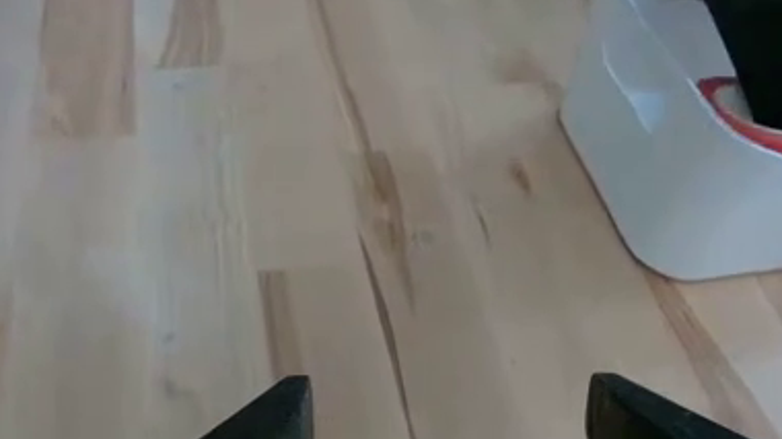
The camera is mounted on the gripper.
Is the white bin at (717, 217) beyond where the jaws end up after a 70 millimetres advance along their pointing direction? yes
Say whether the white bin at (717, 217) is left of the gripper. no
